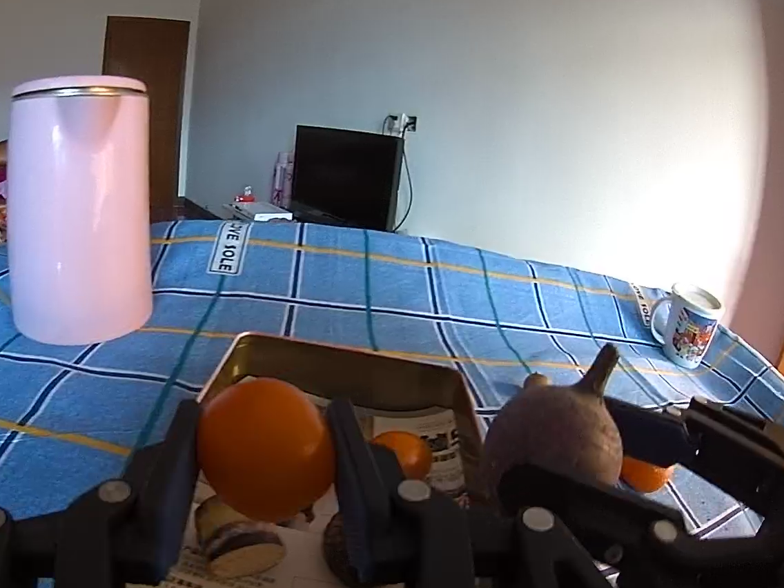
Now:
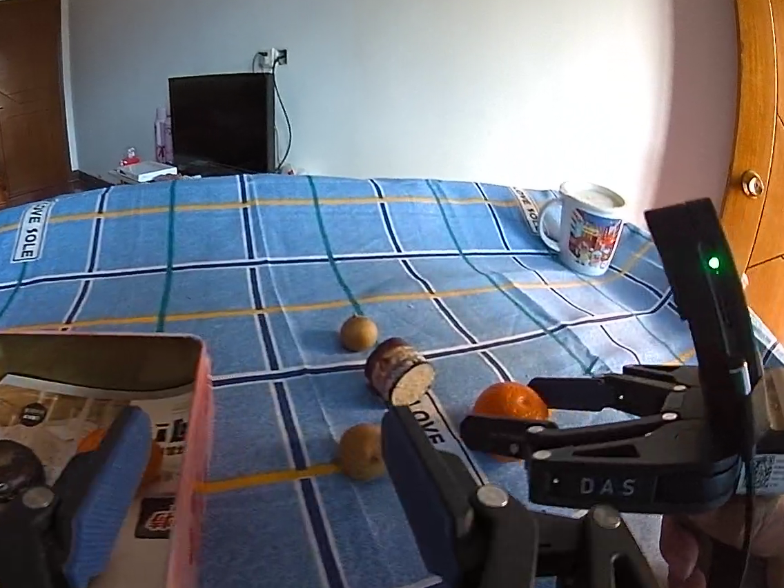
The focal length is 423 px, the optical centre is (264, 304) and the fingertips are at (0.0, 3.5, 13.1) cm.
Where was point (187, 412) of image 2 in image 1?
[443, 430]
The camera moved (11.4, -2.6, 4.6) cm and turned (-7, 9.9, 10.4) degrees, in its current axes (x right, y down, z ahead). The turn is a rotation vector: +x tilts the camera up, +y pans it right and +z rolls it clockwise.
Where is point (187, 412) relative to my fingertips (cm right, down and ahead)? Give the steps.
Match in image 1: (443, 430)
Lens distortion: too large to triangulate
Depth by eye ~ 22.5 cm
Right of the camera ~ -4.2 cm
Down from the camera ~ 5.9 cm
Offset = (right, down, depth) - fingertips = (-4.2, 5.9, 22.5) - (0.0, 3.5, 13.1) = (-4.2, 2.4, 9.4) cm
Would closing now pinch that exact spot? no
